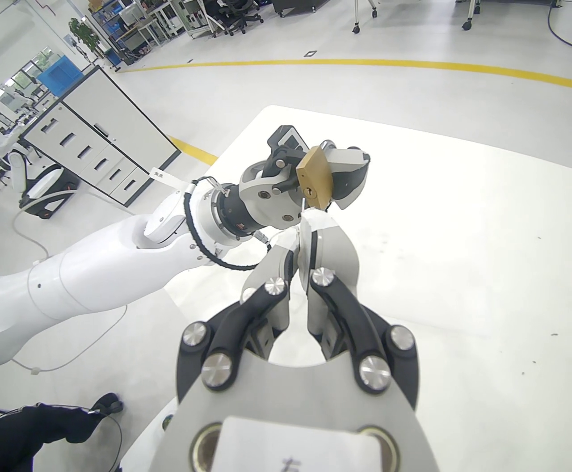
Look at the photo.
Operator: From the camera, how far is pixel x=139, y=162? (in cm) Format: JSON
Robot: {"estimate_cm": 205.1}
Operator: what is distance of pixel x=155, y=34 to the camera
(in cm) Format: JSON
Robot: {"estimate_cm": 454.6}
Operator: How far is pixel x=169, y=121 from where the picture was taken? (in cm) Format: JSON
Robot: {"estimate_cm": 285.6}
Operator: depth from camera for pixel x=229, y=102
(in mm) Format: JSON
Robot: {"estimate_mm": 2510}
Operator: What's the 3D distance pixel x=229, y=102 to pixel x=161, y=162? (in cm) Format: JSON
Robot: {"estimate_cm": 107.1}
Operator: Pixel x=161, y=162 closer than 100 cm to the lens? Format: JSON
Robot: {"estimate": false}
